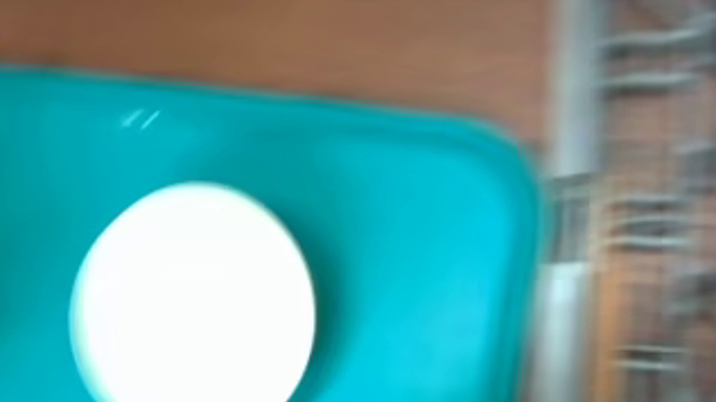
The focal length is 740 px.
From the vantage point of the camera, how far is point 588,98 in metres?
0.26

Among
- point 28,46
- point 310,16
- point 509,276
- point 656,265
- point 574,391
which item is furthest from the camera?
point 28,46

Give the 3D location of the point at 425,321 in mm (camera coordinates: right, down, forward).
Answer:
(32, 59, 358)

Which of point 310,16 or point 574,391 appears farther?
point 310,16

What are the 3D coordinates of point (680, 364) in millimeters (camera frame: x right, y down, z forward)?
(136, 70, 318)

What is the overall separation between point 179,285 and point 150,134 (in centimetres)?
10.1

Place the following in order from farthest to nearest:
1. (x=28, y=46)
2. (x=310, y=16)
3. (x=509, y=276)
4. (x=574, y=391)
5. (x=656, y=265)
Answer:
1. (x=28, y=46)
2. (x=310, y=16)
3. (x=509, y=276)
4. (x=656, y=265)
5. (x=574, y=391)

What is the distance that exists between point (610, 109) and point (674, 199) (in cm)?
5.1

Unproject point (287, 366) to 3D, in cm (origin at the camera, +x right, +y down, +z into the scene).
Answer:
(-3.4, 8.0, 34.9)

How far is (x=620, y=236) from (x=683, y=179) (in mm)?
37

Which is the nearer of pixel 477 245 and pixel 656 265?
pixel 656 265

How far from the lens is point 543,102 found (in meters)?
0.36

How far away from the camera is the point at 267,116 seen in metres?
0.40

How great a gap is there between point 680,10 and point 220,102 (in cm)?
22.7

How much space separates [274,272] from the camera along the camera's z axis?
0.36m

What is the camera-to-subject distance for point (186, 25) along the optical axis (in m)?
0.43

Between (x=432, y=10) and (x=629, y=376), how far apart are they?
0.660 ft

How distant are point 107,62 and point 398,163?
0.19 meters

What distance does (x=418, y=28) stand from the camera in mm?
388

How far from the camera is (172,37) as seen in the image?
428 mm

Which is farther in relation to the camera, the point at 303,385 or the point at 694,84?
the point at 303,385

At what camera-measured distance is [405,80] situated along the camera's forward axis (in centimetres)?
38.5

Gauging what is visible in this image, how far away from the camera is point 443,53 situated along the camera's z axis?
38.2 cm
